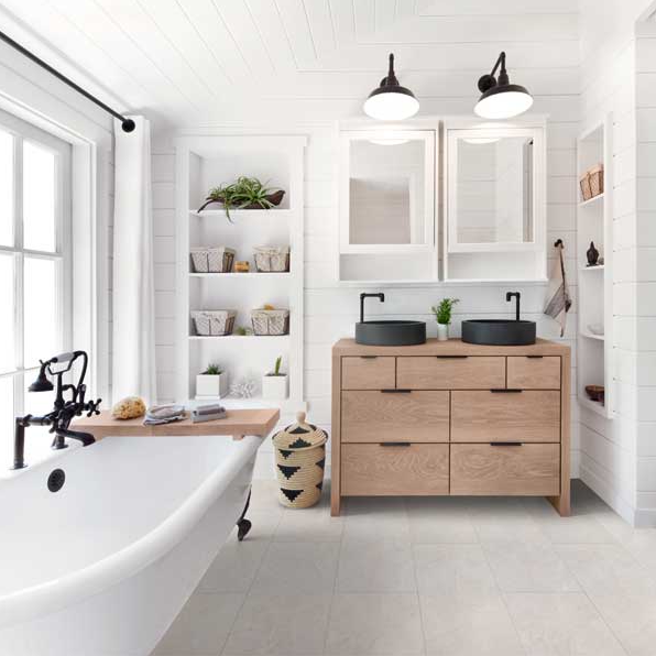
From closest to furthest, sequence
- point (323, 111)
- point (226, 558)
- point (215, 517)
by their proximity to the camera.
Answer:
point (215, 517)
point (226, 558)
point (323, 111)

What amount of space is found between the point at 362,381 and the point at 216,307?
118cm

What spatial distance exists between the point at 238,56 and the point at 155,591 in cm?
260

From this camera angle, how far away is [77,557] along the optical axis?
1.83m

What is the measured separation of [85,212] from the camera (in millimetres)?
2748

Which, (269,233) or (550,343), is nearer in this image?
(550,343)

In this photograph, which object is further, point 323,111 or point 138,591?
point 323,111

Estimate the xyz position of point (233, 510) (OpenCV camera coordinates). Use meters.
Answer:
(-0.36, 0.70, 2.00)

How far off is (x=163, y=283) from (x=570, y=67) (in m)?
2.78

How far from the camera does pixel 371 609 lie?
74.2 inches

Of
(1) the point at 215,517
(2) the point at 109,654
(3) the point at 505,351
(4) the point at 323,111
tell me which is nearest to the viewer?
(2) the point at 109,654

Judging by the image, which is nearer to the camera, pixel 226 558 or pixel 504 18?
pixel 226 558

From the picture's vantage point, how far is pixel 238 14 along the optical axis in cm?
242

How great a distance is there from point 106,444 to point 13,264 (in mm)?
918

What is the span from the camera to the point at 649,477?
252 centimetres

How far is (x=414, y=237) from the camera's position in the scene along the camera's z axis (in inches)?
116

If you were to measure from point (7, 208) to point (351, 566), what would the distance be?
214 cm

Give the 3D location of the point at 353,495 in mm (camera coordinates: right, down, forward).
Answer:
(138, 897, 2768)

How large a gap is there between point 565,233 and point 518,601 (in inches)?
82.6

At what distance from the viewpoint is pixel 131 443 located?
2.09 metres

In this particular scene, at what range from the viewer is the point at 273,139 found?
3157 mm

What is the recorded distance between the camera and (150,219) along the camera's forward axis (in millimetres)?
2926

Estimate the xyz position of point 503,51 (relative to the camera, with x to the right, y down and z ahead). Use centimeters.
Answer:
(105, -165, 309)
